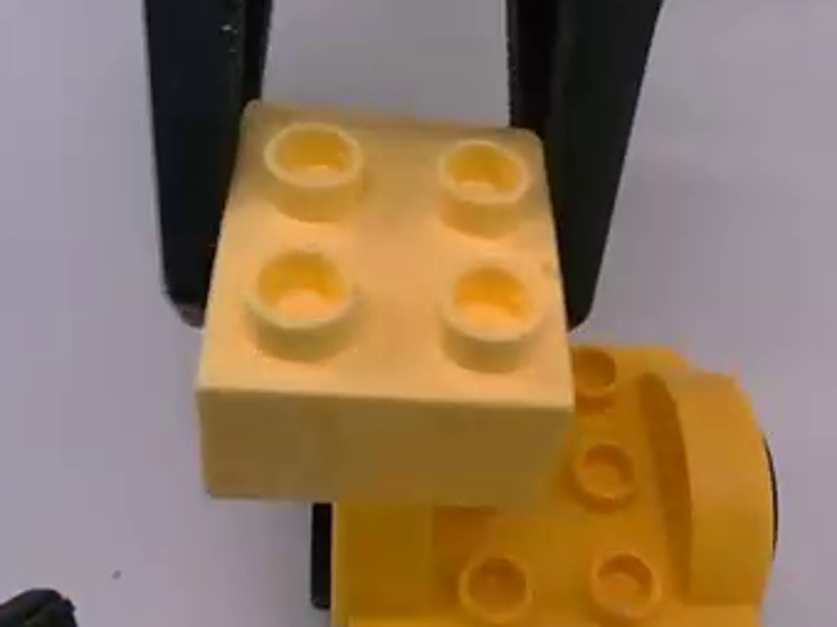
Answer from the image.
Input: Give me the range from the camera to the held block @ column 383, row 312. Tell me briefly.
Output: 8.7 cm or so.
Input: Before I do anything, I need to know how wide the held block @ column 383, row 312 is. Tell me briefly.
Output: 3.1 cm
